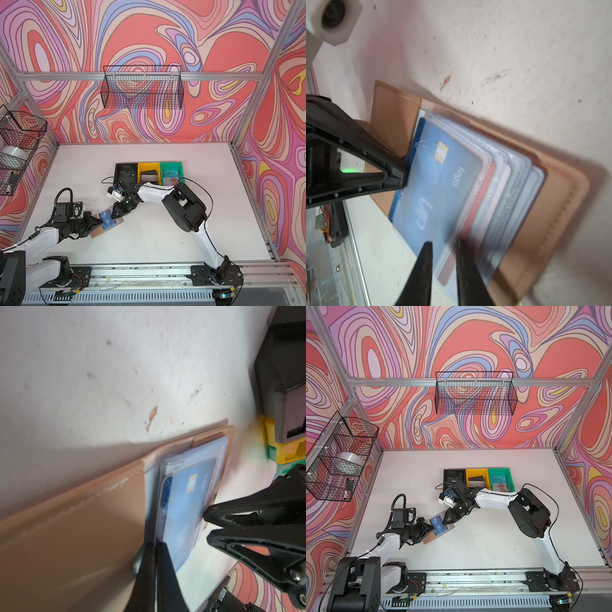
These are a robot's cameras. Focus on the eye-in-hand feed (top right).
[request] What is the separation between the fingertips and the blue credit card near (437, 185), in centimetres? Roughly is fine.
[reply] 3 centimetres.
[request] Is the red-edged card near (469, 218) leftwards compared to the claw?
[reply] no
